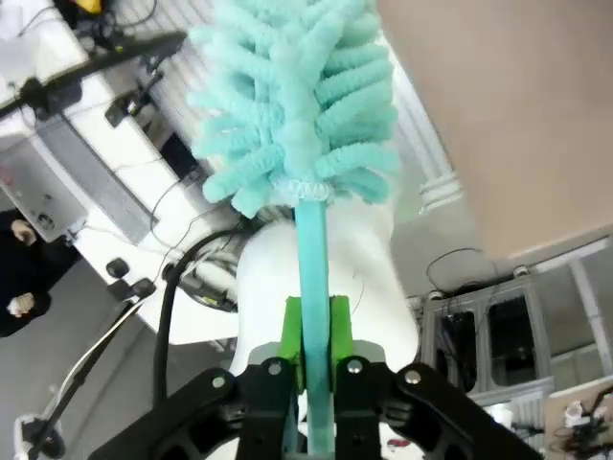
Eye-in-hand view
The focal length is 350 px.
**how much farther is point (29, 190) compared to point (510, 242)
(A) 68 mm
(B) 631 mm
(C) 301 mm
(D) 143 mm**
(D)

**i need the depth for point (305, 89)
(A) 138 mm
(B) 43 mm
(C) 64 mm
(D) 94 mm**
(D)

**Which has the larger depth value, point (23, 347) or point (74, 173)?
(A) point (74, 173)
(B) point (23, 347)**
(B)

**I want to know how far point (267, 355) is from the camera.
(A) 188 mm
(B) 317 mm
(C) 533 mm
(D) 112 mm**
(D)

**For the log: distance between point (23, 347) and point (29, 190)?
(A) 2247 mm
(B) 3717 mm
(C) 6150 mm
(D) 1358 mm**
(D)

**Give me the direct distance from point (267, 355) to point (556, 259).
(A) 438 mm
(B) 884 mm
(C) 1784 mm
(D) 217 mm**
(C)

